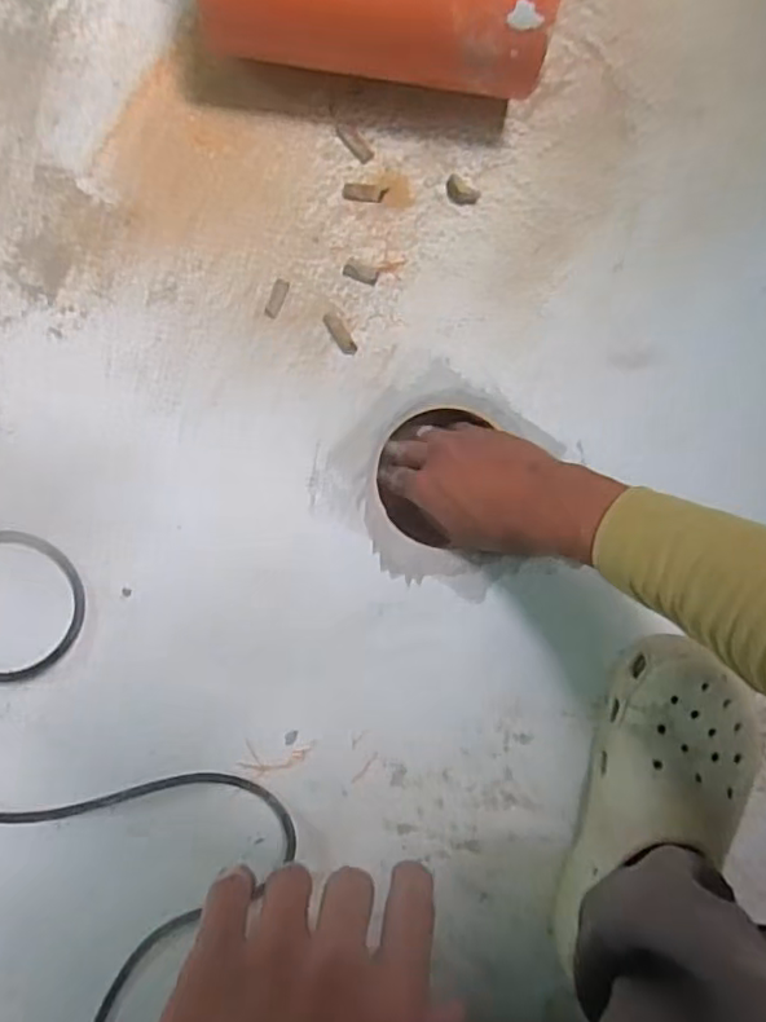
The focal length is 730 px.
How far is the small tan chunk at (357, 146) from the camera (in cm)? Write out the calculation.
Endpoints: (338, 124), (371, 160)
Real span ≈ 3.4 cm
Span in pixels = √((371 - 338)² + (160 - 124)²) = 49 px
Depth = focal length · real span / span in pixels = 730 · 3.4 / 49 = 50.7 cm
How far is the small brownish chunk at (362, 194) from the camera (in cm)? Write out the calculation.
Endpoints: (342, 190), (387, 193)
Real span ≈ 3.2 cm
Span in pixels = √((387 - 342)² + (193 - 190)²) = 45 px
Depth = focal length · real span / span in pixels = 730 · 3.2 / 45 = 51.9 cm
